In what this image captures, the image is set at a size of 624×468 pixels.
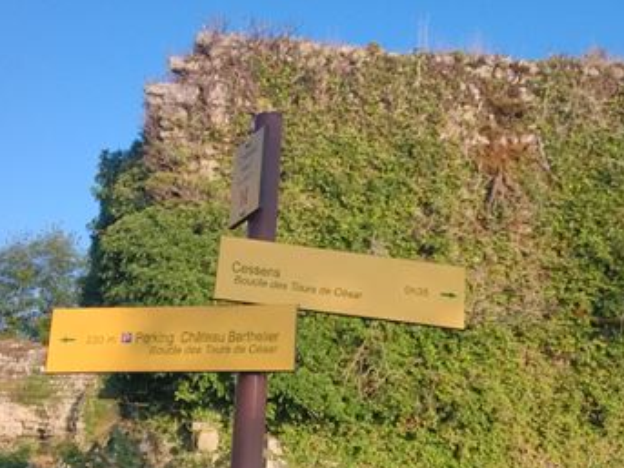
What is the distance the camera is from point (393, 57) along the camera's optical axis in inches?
338

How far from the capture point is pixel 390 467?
7524 mm

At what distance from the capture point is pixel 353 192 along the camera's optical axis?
8.06 m

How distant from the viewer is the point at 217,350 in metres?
2.65

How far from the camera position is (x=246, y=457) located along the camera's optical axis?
2.60m

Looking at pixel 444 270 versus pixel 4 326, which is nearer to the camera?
pixel 444 270

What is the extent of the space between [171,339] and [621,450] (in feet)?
20.1

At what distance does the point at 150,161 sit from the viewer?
8.40 m

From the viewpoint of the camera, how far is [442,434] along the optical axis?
7629 millimetres

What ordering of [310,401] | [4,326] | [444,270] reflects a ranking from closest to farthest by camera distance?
[444,270] < [310,401] < [4,326]

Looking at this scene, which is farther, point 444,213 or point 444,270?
point 444,213

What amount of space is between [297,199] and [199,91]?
1.42m

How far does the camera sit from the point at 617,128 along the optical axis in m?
8.63

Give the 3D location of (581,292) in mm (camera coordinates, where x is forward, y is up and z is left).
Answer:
(8058, -500, -2306)

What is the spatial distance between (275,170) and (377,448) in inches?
200

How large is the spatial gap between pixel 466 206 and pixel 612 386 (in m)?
1.95

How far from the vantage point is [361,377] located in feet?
24.9

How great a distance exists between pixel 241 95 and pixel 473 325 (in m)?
2.88

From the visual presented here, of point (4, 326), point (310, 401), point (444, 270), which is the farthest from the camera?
point (4, 326)

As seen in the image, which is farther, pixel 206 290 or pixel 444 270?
pixel 206 290

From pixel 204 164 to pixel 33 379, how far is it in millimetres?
6437

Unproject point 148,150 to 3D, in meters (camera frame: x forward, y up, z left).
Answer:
(8.43, 0.76, 1.49)

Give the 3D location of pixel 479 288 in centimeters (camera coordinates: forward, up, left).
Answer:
(801, -47, -143)
